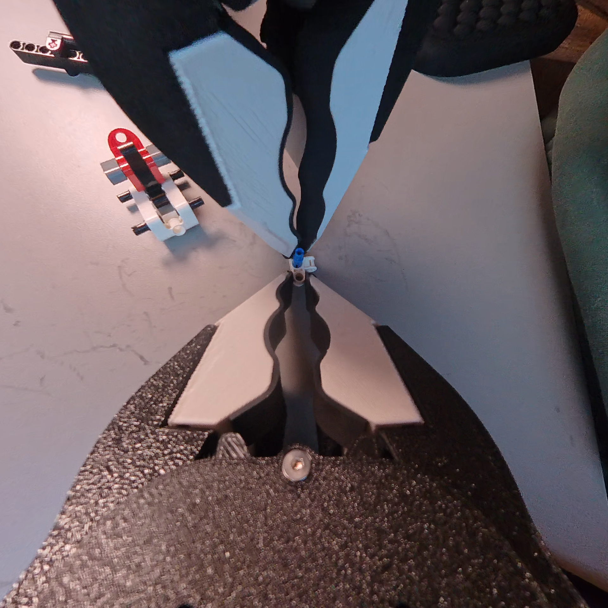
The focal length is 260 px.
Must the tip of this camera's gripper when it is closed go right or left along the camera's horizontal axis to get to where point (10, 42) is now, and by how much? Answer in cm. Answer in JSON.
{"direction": "left", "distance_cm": 18.0}

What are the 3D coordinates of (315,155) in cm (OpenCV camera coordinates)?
(0.4, -5.7, 9.8)

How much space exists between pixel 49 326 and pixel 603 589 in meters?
0.320

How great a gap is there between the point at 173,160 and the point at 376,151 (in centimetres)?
16.3

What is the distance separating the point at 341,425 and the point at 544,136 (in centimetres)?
28.7

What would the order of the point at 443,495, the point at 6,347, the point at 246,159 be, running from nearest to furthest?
the point at 443,495 < the point at 246,159 < the point at 6,347

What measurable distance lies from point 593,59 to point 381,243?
0.190 meters

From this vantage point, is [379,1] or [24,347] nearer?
[379,1]

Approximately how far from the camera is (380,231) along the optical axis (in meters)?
0.170

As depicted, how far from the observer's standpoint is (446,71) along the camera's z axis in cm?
20.5

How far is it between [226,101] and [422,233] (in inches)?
5.86

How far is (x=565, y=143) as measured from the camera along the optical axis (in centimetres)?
17.3

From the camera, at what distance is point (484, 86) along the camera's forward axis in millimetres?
211

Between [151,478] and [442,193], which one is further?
[442,193]

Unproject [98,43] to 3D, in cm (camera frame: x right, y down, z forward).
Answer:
(-3.6, -4.6, 4.5)

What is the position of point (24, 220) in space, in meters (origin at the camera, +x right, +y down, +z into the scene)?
(-0.159, -0.048, 0.145)

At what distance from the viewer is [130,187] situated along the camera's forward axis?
5.81 inches

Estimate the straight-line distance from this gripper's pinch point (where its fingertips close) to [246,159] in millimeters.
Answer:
84

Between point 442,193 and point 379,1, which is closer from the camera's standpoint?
point 379,1

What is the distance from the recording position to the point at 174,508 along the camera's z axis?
4.6 centimetres

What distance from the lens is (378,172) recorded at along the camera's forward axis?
18.1 cm

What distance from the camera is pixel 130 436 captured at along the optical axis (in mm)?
60

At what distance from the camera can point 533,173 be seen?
195mm

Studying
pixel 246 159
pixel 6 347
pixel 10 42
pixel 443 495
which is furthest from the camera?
pixel 10 42

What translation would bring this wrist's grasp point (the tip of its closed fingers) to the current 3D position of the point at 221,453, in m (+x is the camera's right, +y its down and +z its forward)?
(-0.019, 0.049, -0.094)

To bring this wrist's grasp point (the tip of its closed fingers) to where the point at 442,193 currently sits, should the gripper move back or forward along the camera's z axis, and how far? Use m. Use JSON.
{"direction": "forward", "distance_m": 0.029}

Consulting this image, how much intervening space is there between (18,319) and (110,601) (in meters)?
0.159
